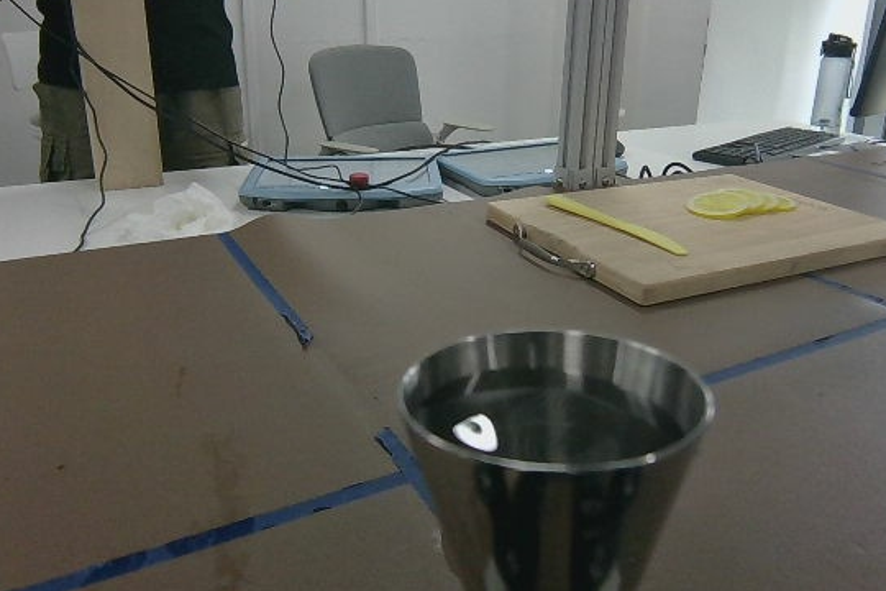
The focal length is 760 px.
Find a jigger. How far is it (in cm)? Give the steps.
Pixel: (547, 524)
Edges: (427, 483), (678, 483)
Apparent span = 678 − 427 = 251 px
Real span ≈ 5.6 cm
Distance = focal length × real span / apparent span = 760 × 5.6 / 251 = 17.0 cm
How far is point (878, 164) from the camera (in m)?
1.049
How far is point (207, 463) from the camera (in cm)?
36.6
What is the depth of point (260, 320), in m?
0.519
